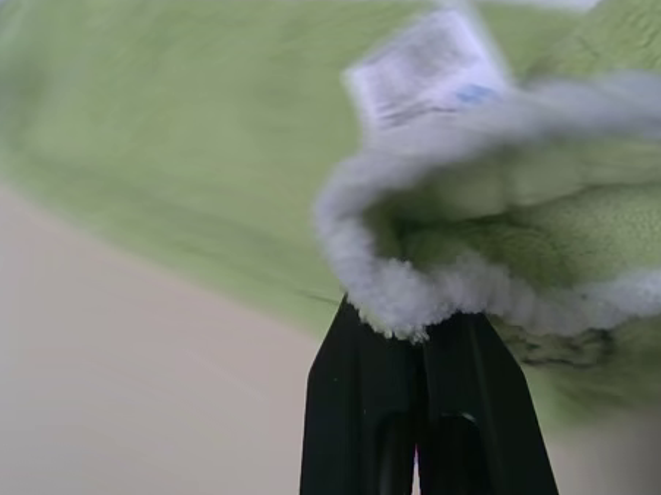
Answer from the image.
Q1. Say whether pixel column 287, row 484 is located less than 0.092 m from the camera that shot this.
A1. No

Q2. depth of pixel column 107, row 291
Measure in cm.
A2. 27.2 cm from the camera.

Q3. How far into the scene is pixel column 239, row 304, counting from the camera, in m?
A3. It's 0.238 m away.

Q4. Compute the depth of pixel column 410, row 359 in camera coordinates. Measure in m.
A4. I'd estimate 0.096 m.

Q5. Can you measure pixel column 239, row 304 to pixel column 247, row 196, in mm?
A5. Roughly 44 mm in a straight line.

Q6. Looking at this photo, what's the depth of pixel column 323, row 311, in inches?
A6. Maybe 8.6 in.

